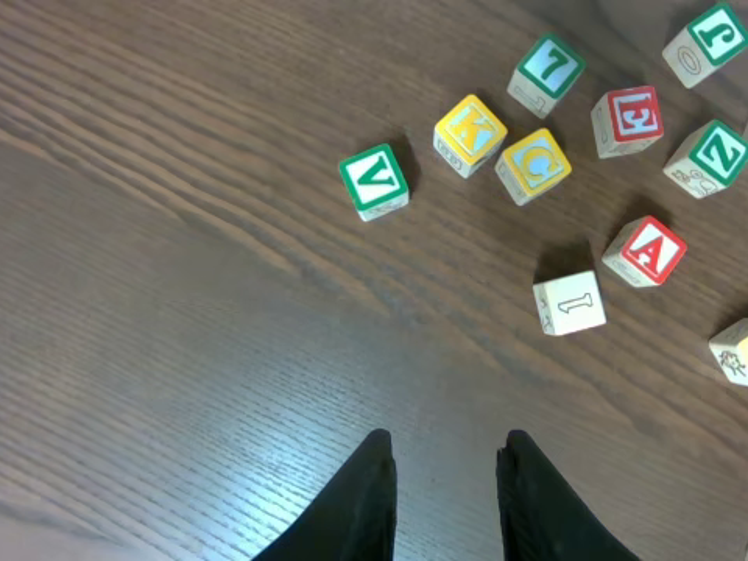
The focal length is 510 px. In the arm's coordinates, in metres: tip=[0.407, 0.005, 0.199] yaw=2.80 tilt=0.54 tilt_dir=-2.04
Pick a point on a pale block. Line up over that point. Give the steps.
Pale block: at (569, 298)
Going straight down, the gripper lands at: (413, 367)
Error right in the image ≈ 0.084 m
Error up in the image ≈ 0.041 m
Image right, in the arm's axes = (cos(yaw), sin(yaw)) = (cos(2.80), sin(2.80)) = (-0.942, 0.335)
Image up, in the arm's axes = (-sin(yaw), cos(yaw)) = (-0.335, -0.942)
Move = error right × image right + error up × image up = 0.084 × (-0.942, 0.335) + 0.041 × (-0.335, -0.942) = (-0.093, -0.010) m
New position = tip + move = (0.407, 0.005) + (-0.093, -0.010) = (0.314, -0.005) m
Length of the move = √((-0.093)² + (-0.010)²) = 0.094 m
Lined up before the move (within 0.02 m)? 0.094 ≥ 0.02, so no
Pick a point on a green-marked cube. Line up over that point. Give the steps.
Green-marked cube: at (371, 172)
Going straight down, the gripper lands at: (413, 367)
Error right in the image ≈ -0.025 m
Error up in the image ≈ 0.108 m
Image right, in the arm's axes = (cos(yaw), sin(yaw)) = (cos(2.80), sin(2.80)) = (-0.942, 0.335)
Image up, in the arm's axes = (-sin(yaw), cos(yaw)) = (-0.335, -0.942)
Move = error right × image right + error up × image up = -0.025 × (-0.942, 0.335) + 0.108 × (-0.335, -0.942) = (-0.013, -0.110) m
New position = tip + move = (0.407, 0.005) + (-0.013, -0.110) = (0.394, -0.105) m
Length of the move = √((-0.013)² + (-0.110)²) = 0.111 m
Lined up before the move (within 0.02 m)? 0.111 ≥ 0.02, so no
